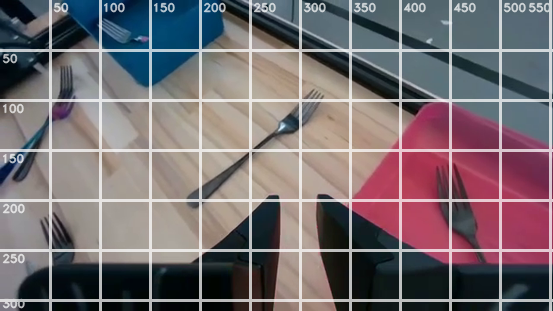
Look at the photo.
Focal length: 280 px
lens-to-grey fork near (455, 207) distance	265 millimetres
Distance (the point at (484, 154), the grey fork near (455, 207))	61 millimetres
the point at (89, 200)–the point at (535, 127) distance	1512 millimetres
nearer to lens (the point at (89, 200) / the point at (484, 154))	the point at (484, 154)
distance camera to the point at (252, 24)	467 millimetres
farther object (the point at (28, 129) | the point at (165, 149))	the point at (28, 129)
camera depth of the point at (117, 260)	308 millimetres
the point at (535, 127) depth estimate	1121 millimetres
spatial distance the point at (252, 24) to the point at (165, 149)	257 millimetres
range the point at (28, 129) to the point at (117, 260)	306 millimetres
